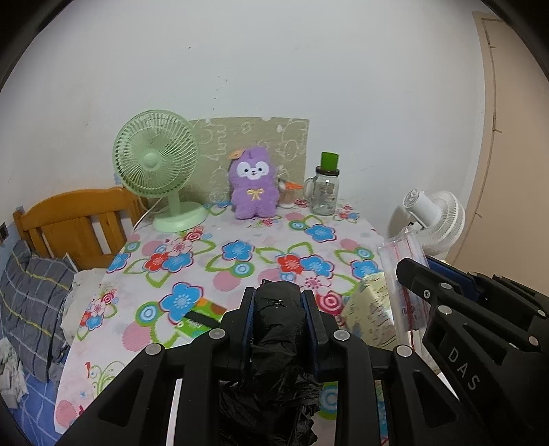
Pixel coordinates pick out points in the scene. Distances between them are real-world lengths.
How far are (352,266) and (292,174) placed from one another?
400 mm

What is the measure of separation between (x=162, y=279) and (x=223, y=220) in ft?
0.881

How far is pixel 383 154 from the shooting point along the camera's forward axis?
698 mm

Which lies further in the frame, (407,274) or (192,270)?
(192,270)

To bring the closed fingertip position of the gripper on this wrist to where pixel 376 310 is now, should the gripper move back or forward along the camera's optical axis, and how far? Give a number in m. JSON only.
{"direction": "forward", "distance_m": 0.087}

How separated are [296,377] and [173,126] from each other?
1.558 feet

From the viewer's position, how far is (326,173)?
0.565 metres

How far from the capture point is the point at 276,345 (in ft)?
0.250

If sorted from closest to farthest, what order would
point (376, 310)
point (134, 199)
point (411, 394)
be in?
point (411, 394) → point (376, 310) → point (134, 199)

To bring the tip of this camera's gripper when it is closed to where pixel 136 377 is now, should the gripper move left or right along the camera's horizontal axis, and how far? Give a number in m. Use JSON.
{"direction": "left", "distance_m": 0.047}

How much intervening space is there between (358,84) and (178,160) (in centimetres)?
62.8

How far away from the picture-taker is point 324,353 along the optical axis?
6.8cm

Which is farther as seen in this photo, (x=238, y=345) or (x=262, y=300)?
(x=262, y=300)

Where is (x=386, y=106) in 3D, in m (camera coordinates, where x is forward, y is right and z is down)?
(0.590, 0.408, -0.495)

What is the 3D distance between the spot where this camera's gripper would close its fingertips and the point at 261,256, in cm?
32.2

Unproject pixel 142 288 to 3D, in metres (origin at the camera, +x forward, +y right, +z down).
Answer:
(0.344, -0.262, 0.094)

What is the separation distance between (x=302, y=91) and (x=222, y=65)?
0.267 m

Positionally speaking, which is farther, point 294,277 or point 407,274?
point 294,277

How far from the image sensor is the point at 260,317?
0.091 meters

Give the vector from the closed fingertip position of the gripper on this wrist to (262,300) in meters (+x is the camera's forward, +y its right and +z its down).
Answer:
(-0.032, -0.007, -0.006)

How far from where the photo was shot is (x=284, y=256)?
0.455 meters

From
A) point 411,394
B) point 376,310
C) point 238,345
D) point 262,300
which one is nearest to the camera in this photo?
point 411,394

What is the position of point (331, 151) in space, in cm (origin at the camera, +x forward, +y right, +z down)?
(67.0, 18.9, -30.5)

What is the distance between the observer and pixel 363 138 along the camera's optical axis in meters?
0.656

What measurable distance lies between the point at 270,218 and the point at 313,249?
0.178 m

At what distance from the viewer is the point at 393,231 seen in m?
0.909

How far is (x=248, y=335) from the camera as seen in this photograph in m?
0.078
